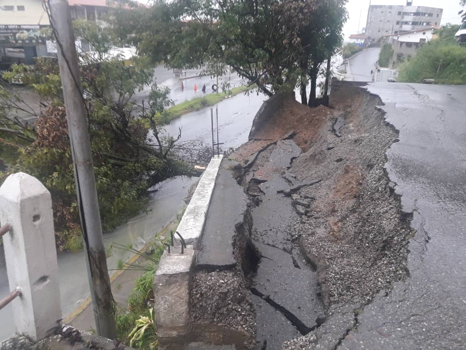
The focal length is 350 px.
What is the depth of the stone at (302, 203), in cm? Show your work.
Endpoints: (293, 199), (310, 206)
True span ~ 27.1 cm
Apparent span = sqrt((310 - 293)**2 + (206 - 199)**2) = 18 px
Distance = focal length * true span / apparent span = 350 * 27.1 / 18 = 526.9 cm
